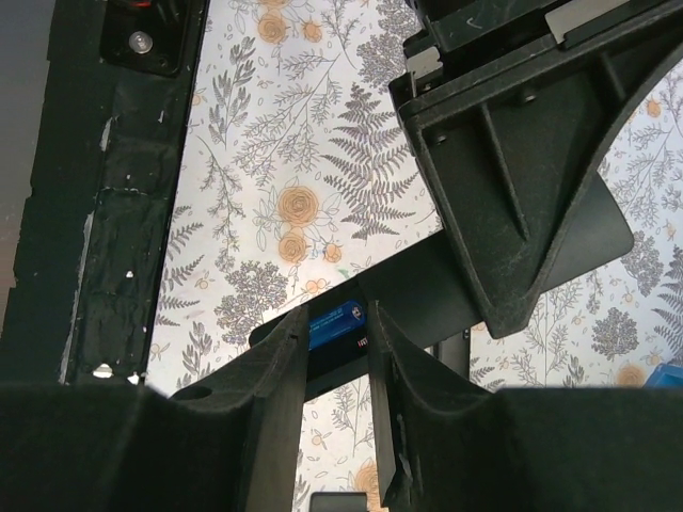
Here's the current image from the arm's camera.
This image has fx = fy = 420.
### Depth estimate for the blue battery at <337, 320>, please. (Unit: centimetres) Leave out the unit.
16.5

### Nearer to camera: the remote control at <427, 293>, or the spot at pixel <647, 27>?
spot at pixel <647, 27>

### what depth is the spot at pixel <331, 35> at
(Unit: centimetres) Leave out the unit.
41.7

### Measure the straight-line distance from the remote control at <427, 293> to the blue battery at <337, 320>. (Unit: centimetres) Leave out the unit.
3.6

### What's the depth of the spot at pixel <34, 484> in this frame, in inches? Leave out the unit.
1.2

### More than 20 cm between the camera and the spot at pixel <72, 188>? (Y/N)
Y.

